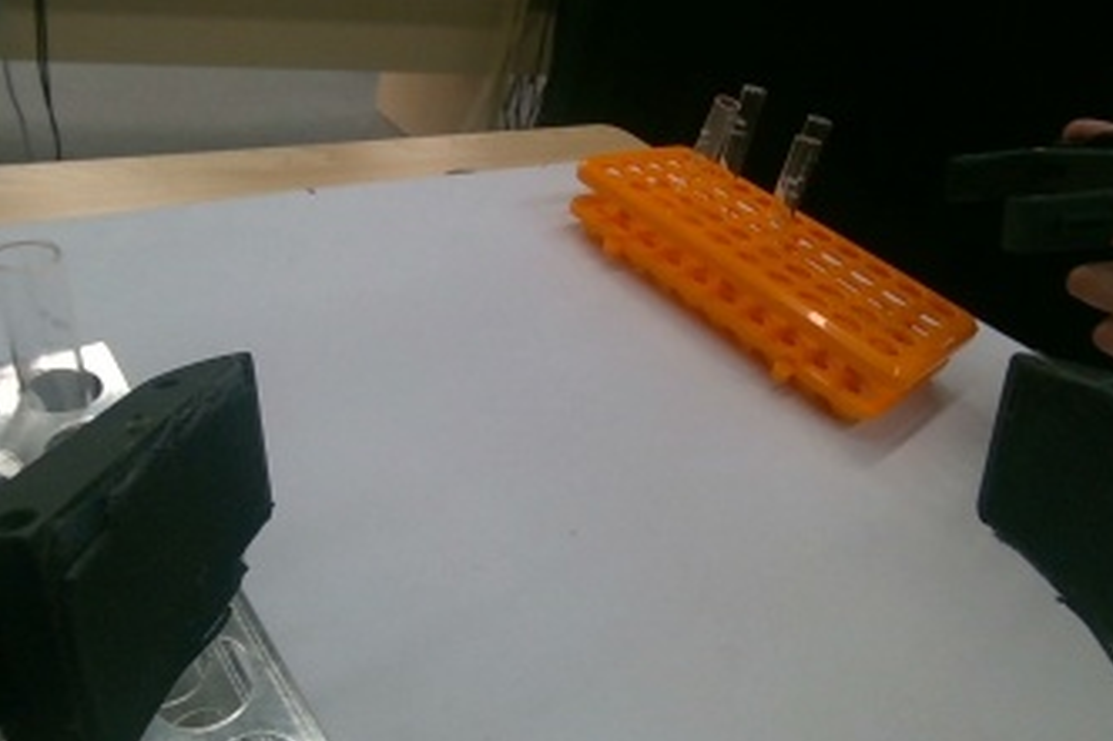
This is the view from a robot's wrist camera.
Which way across the photo must the test tube seen at (25,266) be dragged so that it reaches the orange rack seen at (849,330)? Answer right or left. -> Right
quick depth q: does the orange rack seen at (849,330) need to go farther from the cam or closer to the cam to get to the test tube seen at (25,266)? -> Closer
